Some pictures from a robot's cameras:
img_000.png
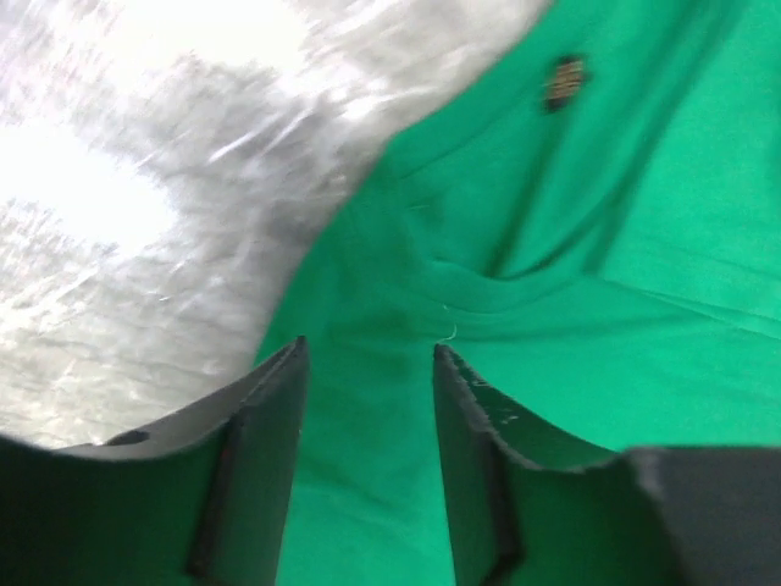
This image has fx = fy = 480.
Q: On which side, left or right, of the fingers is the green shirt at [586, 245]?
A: right
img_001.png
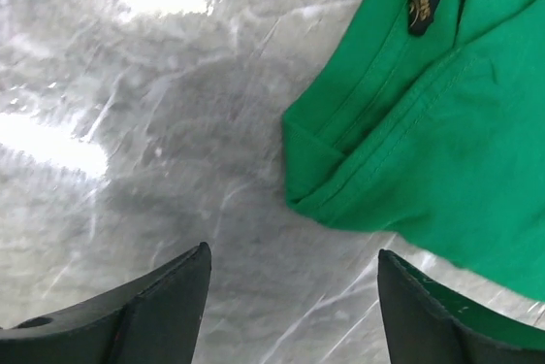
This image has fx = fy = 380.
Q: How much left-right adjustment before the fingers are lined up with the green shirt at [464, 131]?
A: right: 7.1 cm
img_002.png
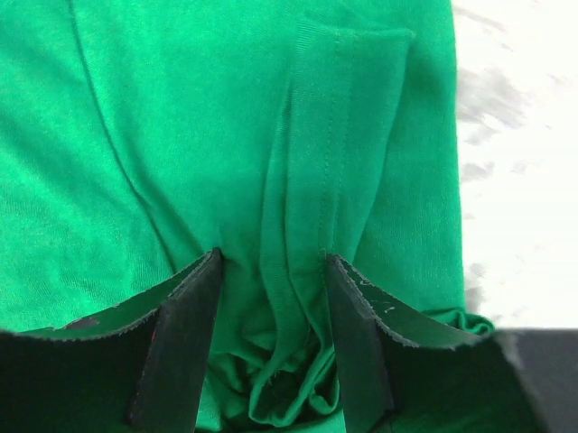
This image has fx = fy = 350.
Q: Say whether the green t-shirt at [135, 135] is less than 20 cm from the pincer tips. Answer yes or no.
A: yes
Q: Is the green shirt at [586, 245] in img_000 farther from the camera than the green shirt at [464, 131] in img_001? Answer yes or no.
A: yes
